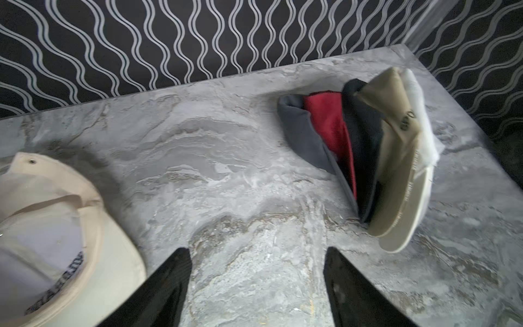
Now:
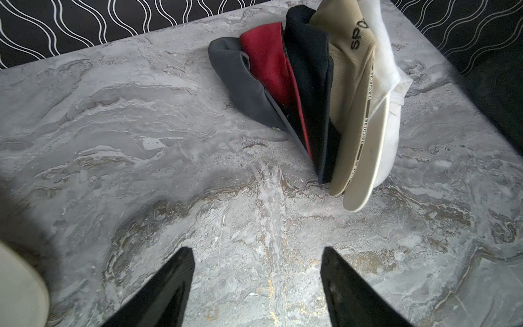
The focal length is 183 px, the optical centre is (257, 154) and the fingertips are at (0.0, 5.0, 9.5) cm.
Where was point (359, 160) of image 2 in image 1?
[403, 213]
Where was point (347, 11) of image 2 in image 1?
[398, 101]
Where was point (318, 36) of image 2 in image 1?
[373, 114]
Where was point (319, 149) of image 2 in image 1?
[363, 195]
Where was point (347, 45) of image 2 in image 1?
[397, 124]
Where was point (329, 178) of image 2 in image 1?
[368, 220]
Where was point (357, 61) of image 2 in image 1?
[404, 138]
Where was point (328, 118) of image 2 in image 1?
[376, 175]
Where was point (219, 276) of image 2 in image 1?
[270, 288]
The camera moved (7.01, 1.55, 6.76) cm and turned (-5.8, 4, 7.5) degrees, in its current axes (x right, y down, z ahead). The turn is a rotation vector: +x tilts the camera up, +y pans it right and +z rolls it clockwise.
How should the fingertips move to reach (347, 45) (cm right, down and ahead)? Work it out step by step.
Match in image 1: (397, 124)
Lens distortion: small, but non-square pixels can throw off triangulation
Depth ≈ 17.4 cm
Right of the camera ≈ 8.6 cm
Down from the camera ≈ -9.8 cm
From the fingertips = (right, down, depth) - fingertips = (8.6, -9.8, 17.4) - (0.0, 5.0, 9.5) = (8.6, -14.8, 7.9) cm
If I closed now, would that point be between the fingertips? no
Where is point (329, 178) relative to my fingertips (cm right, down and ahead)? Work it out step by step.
Match in image 1: (368, 220)
Lens distortion: small
Without the rotation = (368, 220) rotated by (5.8, -4, -7.5) degrees = (355, 185)
Disparity in x = 355 - 329 = 26 px
Pixels from centre = 355 - 257 = 98 px
Depth = (focal length · move right - pixels from centre · move ahead) / disparity = (183 · 7.01 - 98 · 6.76) / 26 = (1282.83 - 662.48) / 26 = 620.35 / 26 = 23.9 cm
Right of the camera ≈ 9.3 cm
Down from the camera ≈ 2.9 cm
From the fingertips = (right, down, depth) - fingertips = (9.3, 2.9, 23.9) - (0.0, 5.0, 9.5) = (9.3, -2.1, 14.4) cm
If I closed now, would that point be between the fingertips? no
